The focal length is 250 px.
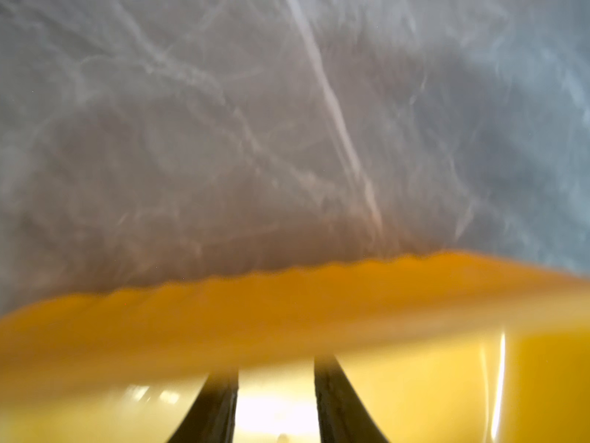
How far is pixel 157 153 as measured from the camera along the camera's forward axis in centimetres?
8.9

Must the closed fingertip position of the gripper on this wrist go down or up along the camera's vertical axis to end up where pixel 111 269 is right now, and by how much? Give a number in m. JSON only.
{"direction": "up", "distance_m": 0.032}

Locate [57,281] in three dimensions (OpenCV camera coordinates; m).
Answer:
(-0.088, 0.021, 0.086)

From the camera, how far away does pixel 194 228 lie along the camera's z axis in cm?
9.5

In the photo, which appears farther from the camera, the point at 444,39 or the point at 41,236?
the point at 444,39

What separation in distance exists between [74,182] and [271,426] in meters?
0.124

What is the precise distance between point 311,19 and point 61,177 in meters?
0.108

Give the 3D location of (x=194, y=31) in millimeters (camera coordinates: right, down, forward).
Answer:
(-37, -65, 87)

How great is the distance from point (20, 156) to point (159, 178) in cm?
4.7

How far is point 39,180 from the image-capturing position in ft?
0.269

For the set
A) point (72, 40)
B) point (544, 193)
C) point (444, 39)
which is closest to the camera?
point (72, 40)

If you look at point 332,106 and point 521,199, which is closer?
point 332,106

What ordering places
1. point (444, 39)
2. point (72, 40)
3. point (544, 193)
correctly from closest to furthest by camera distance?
point (72, 40), point (444, 39), point (544, 193)

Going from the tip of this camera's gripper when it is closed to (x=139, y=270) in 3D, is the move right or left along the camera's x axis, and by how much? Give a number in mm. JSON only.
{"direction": "left", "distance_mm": 52}

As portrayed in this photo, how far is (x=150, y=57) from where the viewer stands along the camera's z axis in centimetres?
8.5

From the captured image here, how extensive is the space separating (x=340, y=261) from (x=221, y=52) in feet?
0.297

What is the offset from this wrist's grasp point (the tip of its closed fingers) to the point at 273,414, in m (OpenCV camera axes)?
(-0.002, 0.031, 0.017)

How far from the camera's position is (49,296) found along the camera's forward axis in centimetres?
8.7

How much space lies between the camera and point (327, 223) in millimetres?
106

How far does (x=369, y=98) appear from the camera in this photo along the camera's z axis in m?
0.104

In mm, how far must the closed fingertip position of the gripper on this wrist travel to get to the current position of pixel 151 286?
55

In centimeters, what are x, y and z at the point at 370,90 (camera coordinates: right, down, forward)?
(3.0, -5.0, 10.4)

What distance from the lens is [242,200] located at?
0.097 metres

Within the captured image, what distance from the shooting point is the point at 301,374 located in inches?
4.43

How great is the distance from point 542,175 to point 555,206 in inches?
0.66

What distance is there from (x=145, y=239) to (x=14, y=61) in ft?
0.230
